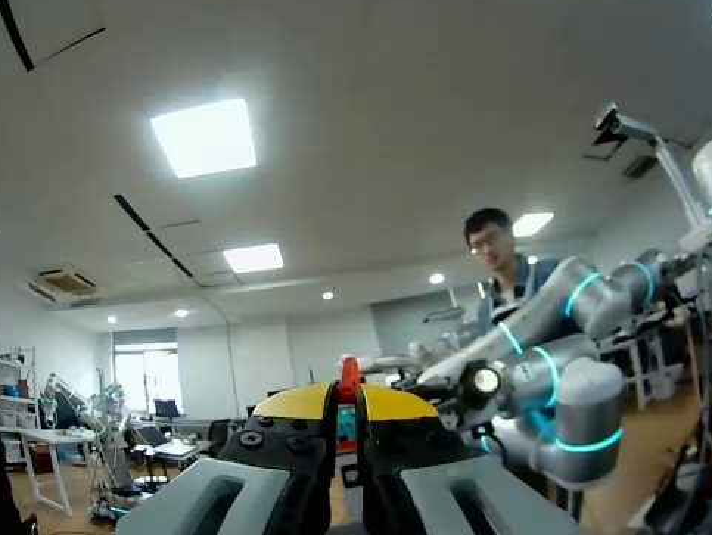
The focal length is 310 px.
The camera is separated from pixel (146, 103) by 127 centimetres.
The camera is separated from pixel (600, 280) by 52 centimetres.
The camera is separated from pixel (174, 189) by 201 centimetres.
